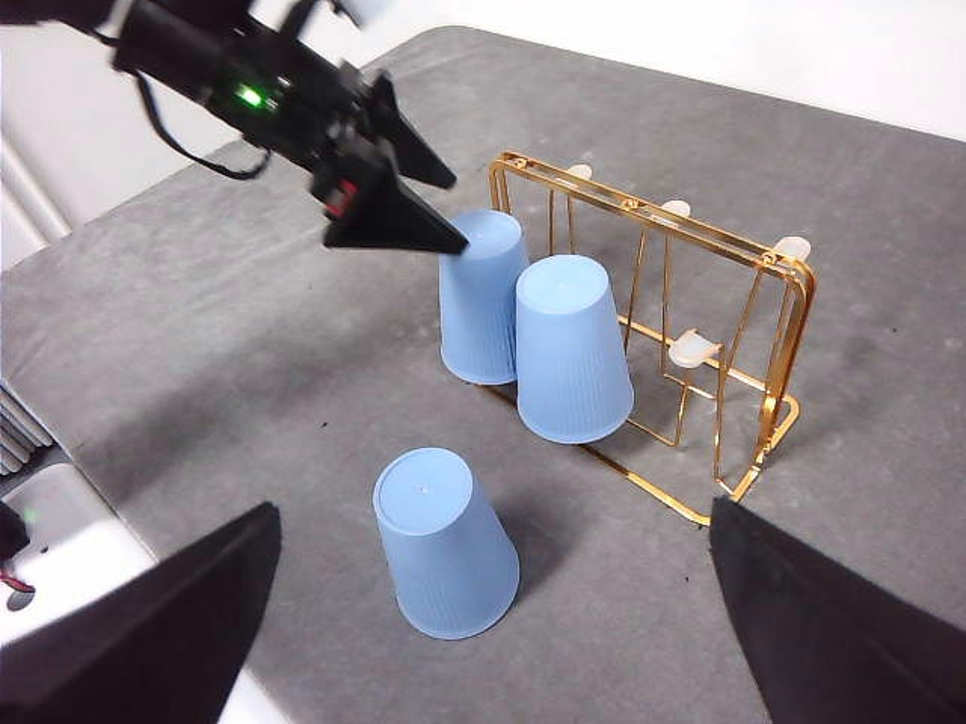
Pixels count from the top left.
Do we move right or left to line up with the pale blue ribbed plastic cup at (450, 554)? Left
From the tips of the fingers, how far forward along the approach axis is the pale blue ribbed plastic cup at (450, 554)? Approx. 7.8 in
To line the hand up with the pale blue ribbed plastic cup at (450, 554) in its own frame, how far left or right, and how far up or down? Left by 1.0 in, then down by 6.2 in
